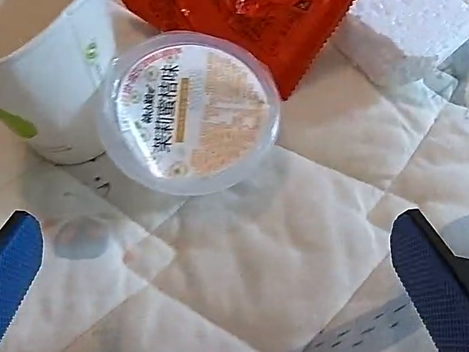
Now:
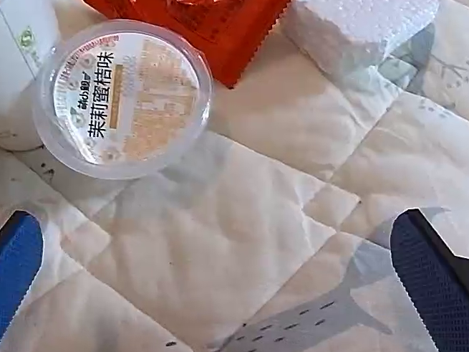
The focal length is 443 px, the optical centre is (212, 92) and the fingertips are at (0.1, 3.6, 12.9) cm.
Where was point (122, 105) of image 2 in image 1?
[189, 118]
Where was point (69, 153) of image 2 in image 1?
[137, 169]
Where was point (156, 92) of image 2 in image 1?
[223, 105]
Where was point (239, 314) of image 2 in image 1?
[315, 321]
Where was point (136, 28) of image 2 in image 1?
[197, 40]
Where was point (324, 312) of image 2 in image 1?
[397, 315]
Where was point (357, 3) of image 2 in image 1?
[408, 18]
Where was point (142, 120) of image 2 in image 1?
[210, 133]
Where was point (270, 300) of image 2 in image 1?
[344, 306]
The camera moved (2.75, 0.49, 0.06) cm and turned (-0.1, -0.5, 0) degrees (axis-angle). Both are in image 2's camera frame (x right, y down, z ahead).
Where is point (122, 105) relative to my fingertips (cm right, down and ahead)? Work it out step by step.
In image 1: (189, 118)
Lens distortion: small
With the camera's turn undone = (189, 118) rotated by (0.1, 0.5, 0) degrees = (193, 117)
Shift in x = 193 - 122 = 71 px
Pixels from centre = 193 - 212 = -19 px
Depth = (focal length × move right - pixels from centre × move ahead) / shift = (443 × 2.75 - (-19) × 0.06) / 71 = (1218.25 - (-1.14)) / 71 = 1219.39 / 71 = 17.2 cm
Right of the camera = (x - centre x) × depth / focal length = (122 - 212) × 17.2 / 443 = -3.5 cm
Down from the camera = (y - centre y) × depth / focal length = (105 - 92) × 17.2 / 443 = 0.5 cm
From the fingertips = (right, down, depth) - fingertips = (-3.5, 0.5, 17.2) - (0.1, 3.6, 12.9) = (-3.6, -3.1, 4.3) cm
Between the fingers? no
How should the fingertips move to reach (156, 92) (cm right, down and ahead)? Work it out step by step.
In image 1: (223, 105)
Lens distortion: small
With the camera's turn undone = (223, 105) rotated by (0.1, 0.5, 0) degrees = (227, 104)
Shift in x = 227 - 156 = 71 px
Pixels from centre = 227 - 212 = 15 px
Depth = (focal length × move right - pixels from centre × move ahead) / shift = (443 × 2.75 - 15 × 0.06) / 71 = (1218.25 - 0.9) / 71 = 1217.35 / 71 = 17.1 cm
Right of the camera = (x - centre x) × depth / focal length = (156 - 212) × 17.1 / 443 = -2.2 cm
Down from the camera = (y - centre y) × depth / focal length = (92 - 92) × 17.1 / 443 = 0.0 cm
From the fingertips = (right, down, depth) - fingertips = (-2.2, 0.0, 17.1) - (0.1, 3.6, 12.9) = (-2.3, -3.6, 4.2) cm
Between the fingers? no
